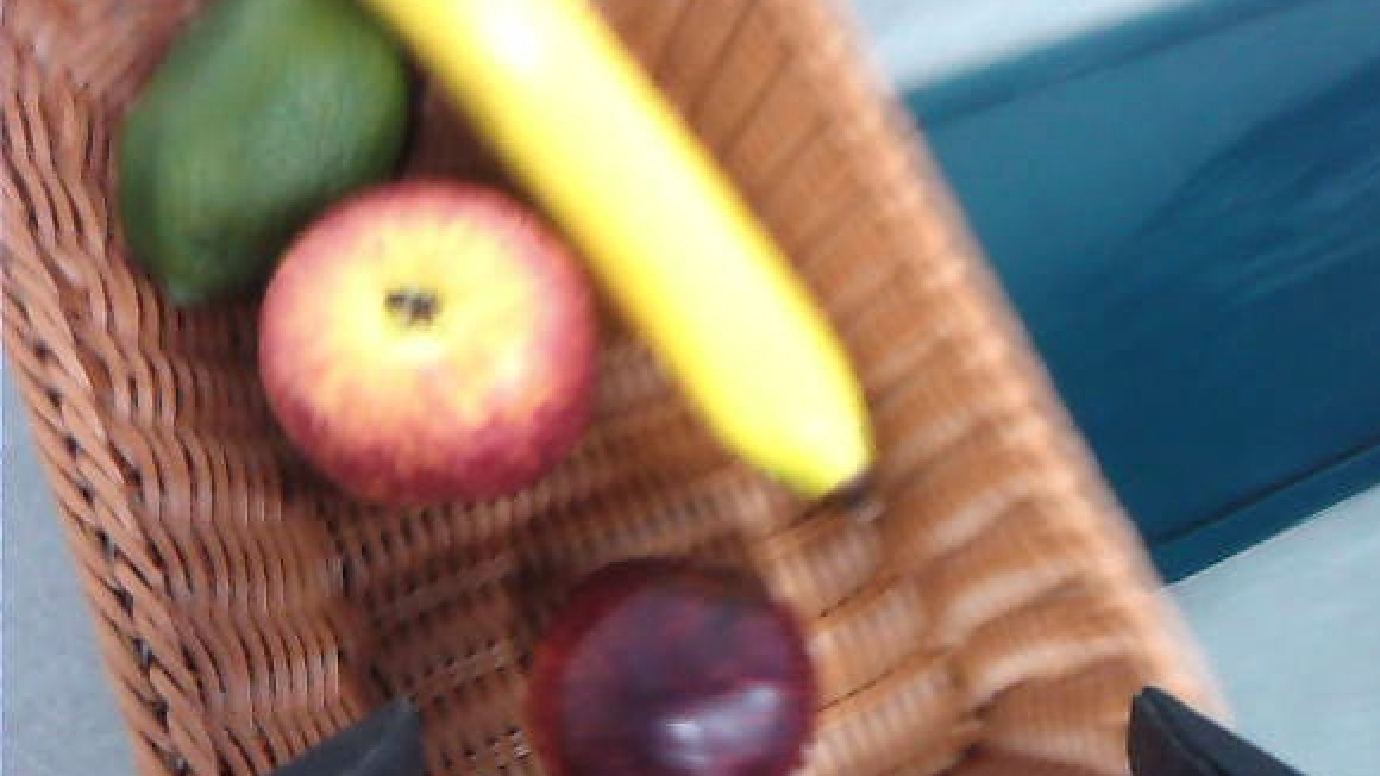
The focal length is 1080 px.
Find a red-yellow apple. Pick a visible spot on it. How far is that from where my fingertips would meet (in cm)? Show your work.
Where the fingertips would meet: at (788, 725), depth ≈ 12.3 cm
Red-yellow apple: at (431, 336), depth ≈ 21.8 cm
Forward = object depth - fingertip depth = 21.8 - 12.3 = 9.5 cm
Right of the fingertips ≈ -7.1 cm
Down from the fingertips ≈ -5.6 cm
Straight-line distance = √(forward² + right² + down²) = √(9.5² + (-7.1)² + (-5.6)²) = 13.1 cm
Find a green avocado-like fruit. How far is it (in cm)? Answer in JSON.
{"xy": [258, 120], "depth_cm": 24.1}
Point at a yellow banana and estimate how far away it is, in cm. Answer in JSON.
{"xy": [598, 179], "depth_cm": 25.8}
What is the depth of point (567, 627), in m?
0.220
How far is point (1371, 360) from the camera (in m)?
0.328
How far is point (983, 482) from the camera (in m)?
0.252
